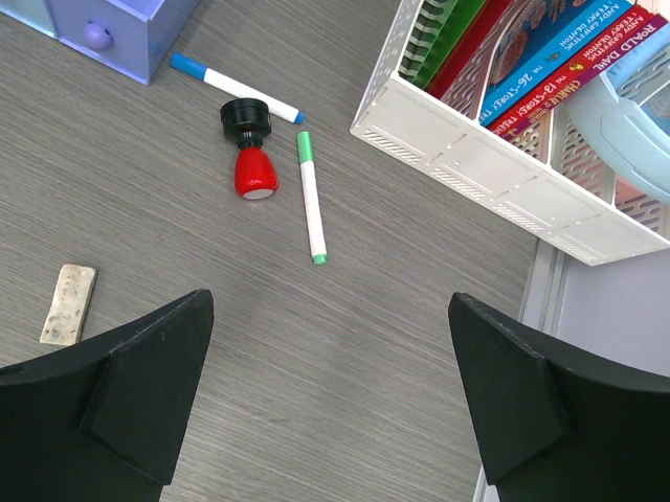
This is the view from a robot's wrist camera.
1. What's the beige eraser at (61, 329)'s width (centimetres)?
2
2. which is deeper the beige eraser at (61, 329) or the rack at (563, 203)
rack
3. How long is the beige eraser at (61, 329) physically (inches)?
2
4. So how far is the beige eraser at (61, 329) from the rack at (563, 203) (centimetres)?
43
